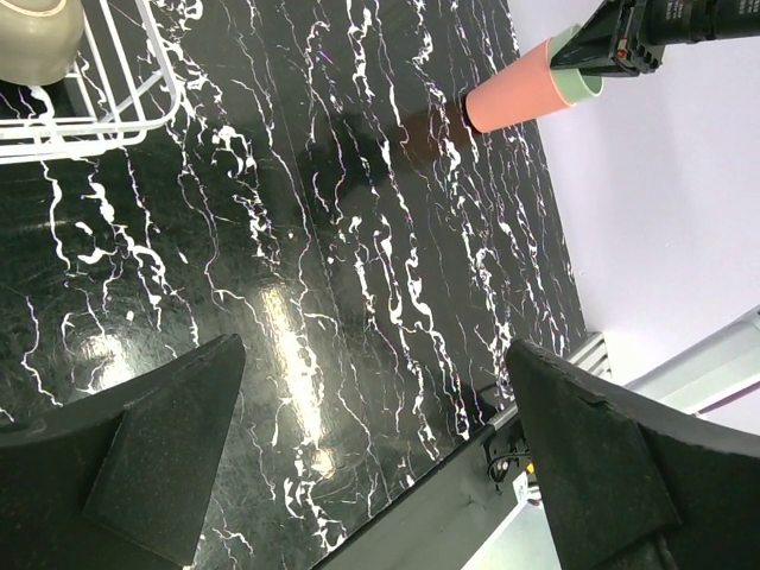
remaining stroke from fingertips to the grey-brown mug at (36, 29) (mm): 186
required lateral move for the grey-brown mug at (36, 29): left
